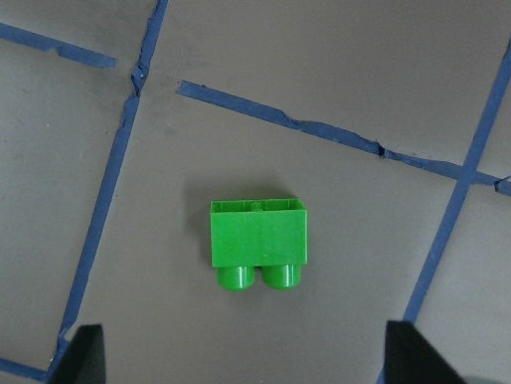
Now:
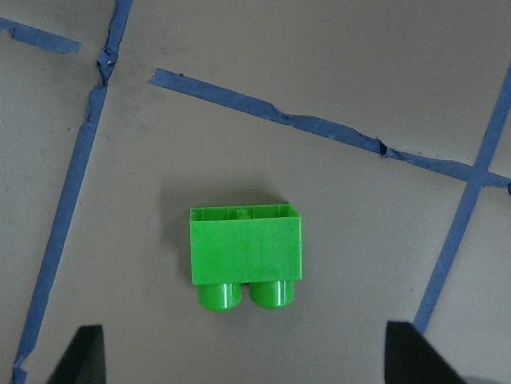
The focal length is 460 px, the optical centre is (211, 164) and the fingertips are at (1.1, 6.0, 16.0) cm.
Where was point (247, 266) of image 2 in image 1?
[259, 252]
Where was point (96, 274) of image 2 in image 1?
[129, 257]
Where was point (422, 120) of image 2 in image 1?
[416, 126]
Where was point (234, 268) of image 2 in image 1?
[248, 253]
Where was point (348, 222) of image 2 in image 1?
[349, 214]
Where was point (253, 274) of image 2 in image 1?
[264, 258]
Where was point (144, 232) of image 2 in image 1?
[171, 221]
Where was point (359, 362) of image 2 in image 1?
[359, 339]
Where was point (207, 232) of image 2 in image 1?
[225, 222]
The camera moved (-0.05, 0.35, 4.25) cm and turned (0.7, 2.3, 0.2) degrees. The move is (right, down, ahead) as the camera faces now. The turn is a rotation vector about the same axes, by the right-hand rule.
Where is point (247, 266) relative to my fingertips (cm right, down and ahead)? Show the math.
In image 1: (259, 252)
Lens distortion: small, but the shift is too small to rely on once the turn is undone
Depth by eye ≈ 25.7 cm
Right of the camera = (x − centre x) × depth / focal length = (247 − 211) × 25.7 / 460 = 2.0 cm
Down from the camera = (y − centre y) × depth / focal length = (266 − 164) × 25.7 / 460 = 5.7 cm
From the fingertips = (right, down, depth) − fingertips = (2.0, 5.7, 25.7) − (1.1, 6.0, 16.0) = (0.9, -0.3, 9.7) cm
If I closed now, would that point be between the fingertips? no
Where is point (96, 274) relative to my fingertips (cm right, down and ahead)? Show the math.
In image 1: (129, 257)
Lens distortion: small
Corrected for the turn = (129, 257) rotated by (-0.7, -2.3, -0.2) degrees = (110, 264)
Disparity in x = 110 − 96 = 14 px
Pixels from centre = 110 − 211 = -101 px
Depth = (focal length × move right − pixels from centre × move ahead) / disparity = (460 × (-0.05) − (-101) × 4.25) / 14 = (-23 − (-429.25)) / 14 = 406.25 / 14 = 29.0 cm
Right of the camera = (x − centre x) × depth / focal length = (96 − 211) × 29.0 / 460 = -7.2 cm
Down from the camera = (y − centre y) × depth / focal length = (274 − 164) × 29.0 / 460 = 6.9 cm
From the fingertips = (right, down, depth) − fingertips = (-7.2, 6.9, 29.0) − (1.1, 6.0, 16.0) = (-8.3, 0.9, 13.0) cm
If I closed now, would that point be between the fingertips? no
